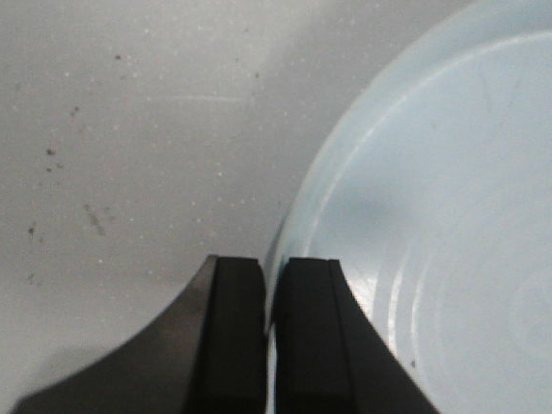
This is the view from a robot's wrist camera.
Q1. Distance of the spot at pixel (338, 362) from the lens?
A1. about 80 mm

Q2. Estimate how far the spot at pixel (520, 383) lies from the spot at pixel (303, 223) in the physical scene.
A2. about 83 mm

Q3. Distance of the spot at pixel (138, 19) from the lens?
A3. about 115 mm

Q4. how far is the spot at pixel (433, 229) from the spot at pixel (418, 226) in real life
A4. about 5 mm

